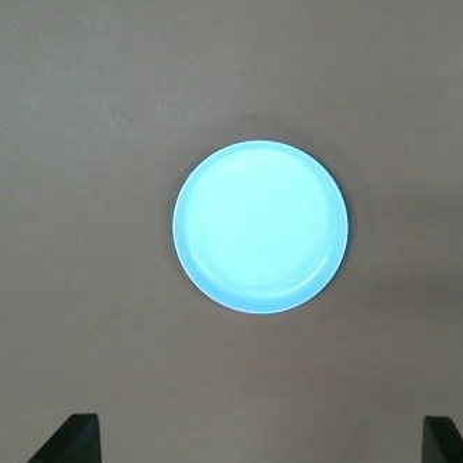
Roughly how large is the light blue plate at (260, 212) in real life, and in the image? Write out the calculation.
Physical size ~ 18.7 cm
Edge pixels: (172, 227), (347, 227)
Size in pixels = 347 - 172 = 175 px
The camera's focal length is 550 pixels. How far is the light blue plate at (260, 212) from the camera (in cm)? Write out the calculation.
Distance from the camera = focal length * physical size / size in pixels = 550 * 18.7 / 175 = 58.8 cm
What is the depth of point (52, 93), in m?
0.575
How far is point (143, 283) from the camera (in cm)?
61.0
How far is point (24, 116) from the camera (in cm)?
57.9
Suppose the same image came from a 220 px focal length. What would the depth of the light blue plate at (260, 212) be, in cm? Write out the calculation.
Distance from the camera = focal length * physical size / size in pixels = 220 * 18.7 / 175 = 23.5 cm
